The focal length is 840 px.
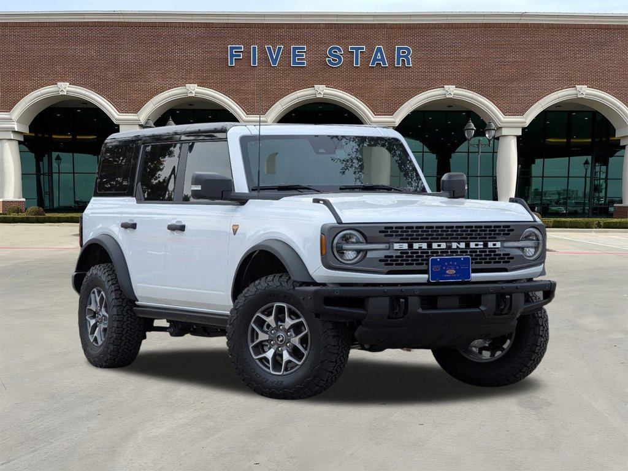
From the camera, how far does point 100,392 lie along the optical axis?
21.1 feet

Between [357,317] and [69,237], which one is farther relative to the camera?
[69,237]

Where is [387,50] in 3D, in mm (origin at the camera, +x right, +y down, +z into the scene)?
(3697, -9327, 42438)

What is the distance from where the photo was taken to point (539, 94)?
42.9 meters

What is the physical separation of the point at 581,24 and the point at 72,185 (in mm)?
31829

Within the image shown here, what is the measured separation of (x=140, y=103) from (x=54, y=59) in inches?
193

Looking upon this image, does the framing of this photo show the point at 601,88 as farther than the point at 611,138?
No

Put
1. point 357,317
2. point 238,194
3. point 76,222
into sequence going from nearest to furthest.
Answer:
point 357,317 → point 238,194 → point 76,222

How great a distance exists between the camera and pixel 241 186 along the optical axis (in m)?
6.79

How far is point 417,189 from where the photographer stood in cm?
755

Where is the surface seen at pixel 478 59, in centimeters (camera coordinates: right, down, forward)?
(835, -891, 4266)

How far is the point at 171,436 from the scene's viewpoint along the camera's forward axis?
5.17 m

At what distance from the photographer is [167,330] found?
24.7 ft

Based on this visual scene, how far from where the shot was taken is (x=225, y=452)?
4.84 metres

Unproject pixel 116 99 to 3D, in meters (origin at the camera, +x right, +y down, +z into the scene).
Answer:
(-10.04, -6.92, 42.84)

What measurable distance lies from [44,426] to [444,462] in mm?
2595

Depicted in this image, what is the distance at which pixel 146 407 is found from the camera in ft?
19.5

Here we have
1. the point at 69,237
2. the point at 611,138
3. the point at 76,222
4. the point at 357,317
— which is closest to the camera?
the point at 357,317

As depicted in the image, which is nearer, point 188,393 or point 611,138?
point 188,393

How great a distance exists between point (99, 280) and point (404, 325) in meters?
3.22

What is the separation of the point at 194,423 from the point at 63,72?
133 ft

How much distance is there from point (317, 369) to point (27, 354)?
365 centimetres

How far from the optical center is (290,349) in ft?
19.6
